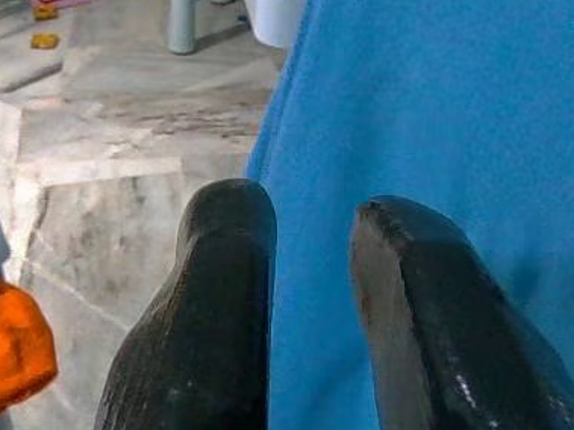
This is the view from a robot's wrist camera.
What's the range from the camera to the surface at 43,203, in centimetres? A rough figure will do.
Roughly 126cm from the viewpoint.

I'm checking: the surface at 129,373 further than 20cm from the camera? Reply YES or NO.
NO.

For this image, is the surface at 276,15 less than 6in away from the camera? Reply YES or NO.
NO.

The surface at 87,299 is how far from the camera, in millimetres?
Its depth is about 1093mm.

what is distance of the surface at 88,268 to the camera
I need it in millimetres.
It's 1144mm away.

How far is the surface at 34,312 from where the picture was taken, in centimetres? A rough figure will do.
Depth: 36cm.

